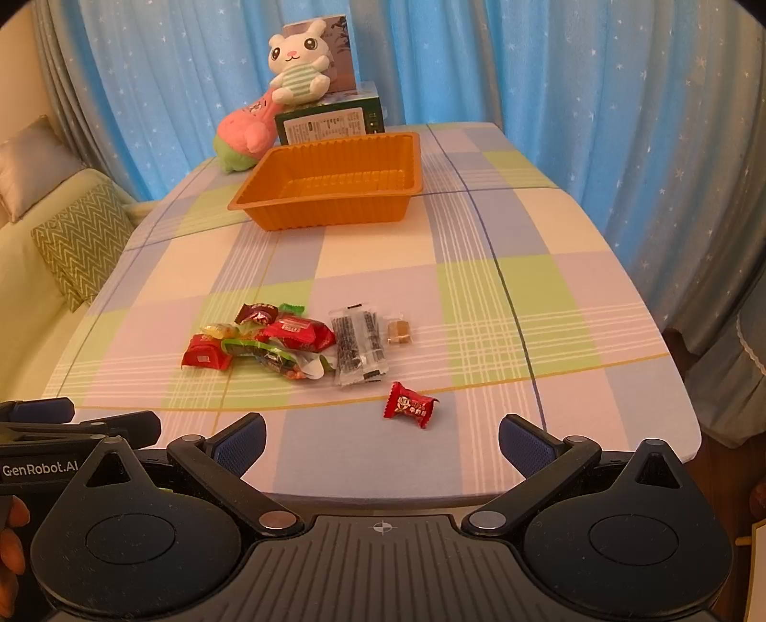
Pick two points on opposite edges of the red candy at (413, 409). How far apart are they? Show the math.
Physical span ≈ 3.6 cm
Edge pixels: (388, 398), (430, 417)
Apparent span = √((430 - 388)² + (417 - 398)²) = 46 px
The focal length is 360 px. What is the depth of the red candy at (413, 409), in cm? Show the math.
Depth = focal length · physical span / apparent span = 360 · 3.6 / 46 = 28.2 cm
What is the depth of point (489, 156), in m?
0.61
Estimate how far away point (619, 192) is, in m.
0.86
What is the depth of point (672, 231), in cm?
83.2
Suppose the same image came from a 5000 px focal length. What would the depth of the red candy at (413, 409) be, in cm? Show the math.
Depth = focal length · physical span / apparent span = 5000 · 3.6 / 46 = 391.3 cm
